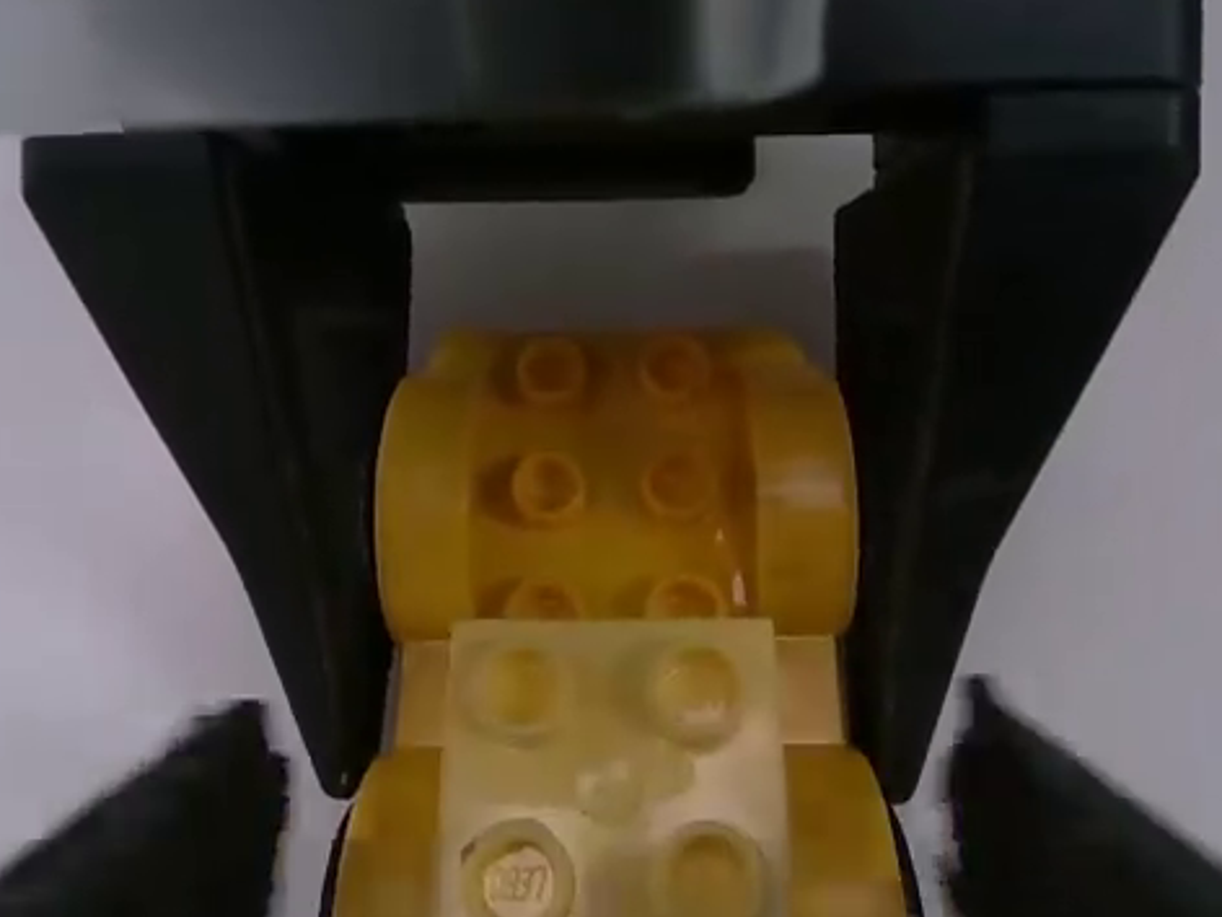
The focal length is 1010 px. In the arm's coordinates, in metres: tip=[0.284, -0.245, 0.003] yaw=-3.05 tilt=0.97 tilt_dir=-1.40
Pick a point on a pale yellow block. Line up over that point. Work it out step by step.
Pale yellow block: pixel (620, 799)
Where the gripper would land: (607, 760)
Offset right in the image ≈ 0.002 m
Offset up in the image ≈ -0.004 m
Image right, in the arm's axes = (cos(yaw), sin(yaw)) = (cos(-3.05), sin(-3.05)) = (-0.996, -0.091)
Image up, in the arm's axes = (-sin(yaw), cos(yaw)) = (0.091, -0.996)
Move = offset right * image right + offset up * image up = 0.002 * (-0.996, -0.091) + (-0.004) * (0.091, -0.996) = (-0.002, 0.004) m
Target = tip + move = (0.284, -0.245) + (-0.002, 0.004) = (0.282, -0.241) m
Length of the move = sqrt((-0.002)^2 + 0.004^2) = 0.004 m
Lined up before moving (within 0.02 m)? 0.004 < 0.02, so yes
